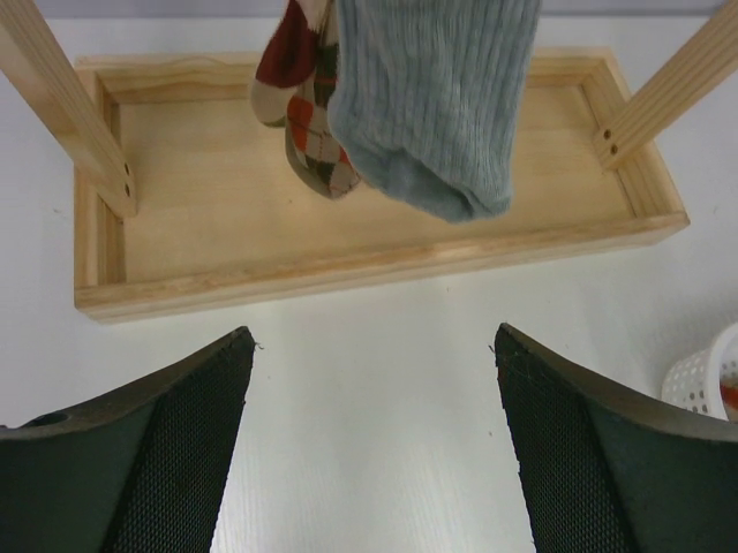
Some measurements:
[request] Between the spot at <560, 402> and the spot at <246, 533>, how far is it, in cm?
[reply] 33.0cm
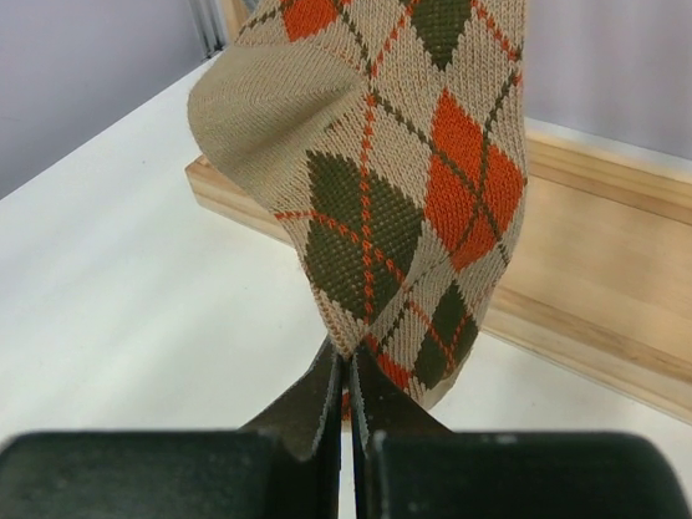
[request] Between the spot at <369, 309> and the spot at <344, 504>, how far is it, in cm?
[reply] 4.6cm
